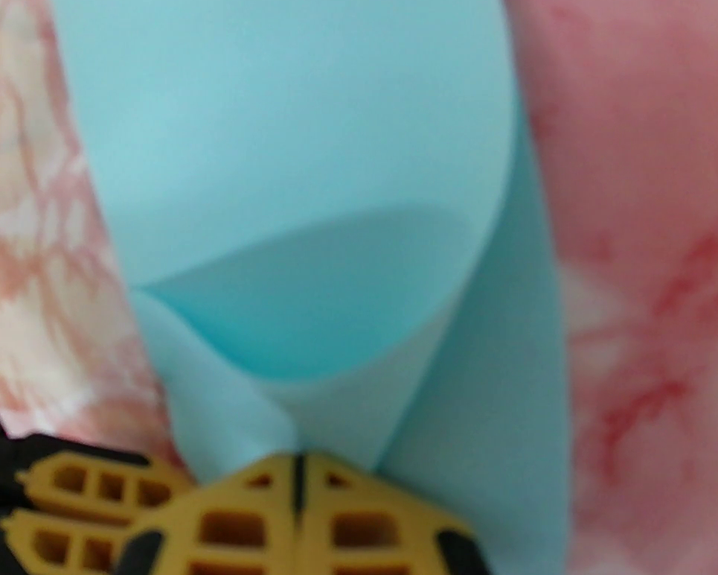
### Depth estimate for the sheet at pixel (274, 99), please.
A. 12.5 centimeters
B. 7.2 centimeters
B. 7.2 centimeters

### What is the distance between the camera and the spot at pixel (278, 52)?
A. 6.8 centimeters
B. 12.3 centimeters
A. 6.8 centimeters

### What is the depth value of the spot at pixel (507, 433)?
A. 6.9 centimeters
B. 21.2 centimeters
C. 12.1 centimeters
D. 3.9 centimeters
A. 6.9 centimeters

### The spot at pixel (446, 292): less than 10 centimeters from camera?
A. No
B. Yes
B. Yes

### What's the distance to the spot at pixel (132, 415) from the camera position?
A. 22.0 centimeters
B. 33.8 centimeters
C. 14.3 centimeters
C. 14.3 centimeters

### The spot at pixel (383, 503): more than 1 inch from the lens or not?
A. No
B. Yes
B. Yes

